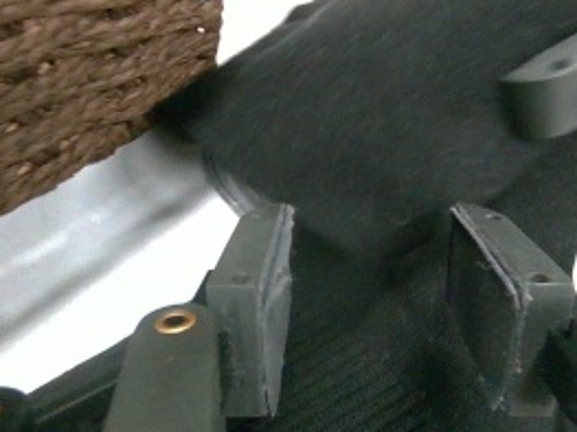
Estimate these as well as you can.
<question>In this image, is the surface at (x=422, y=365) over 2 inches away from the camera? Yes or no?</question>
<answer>Yes</answer>
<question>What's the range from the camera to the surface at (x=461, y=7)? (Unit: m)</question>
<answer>0.120 metres</answer>
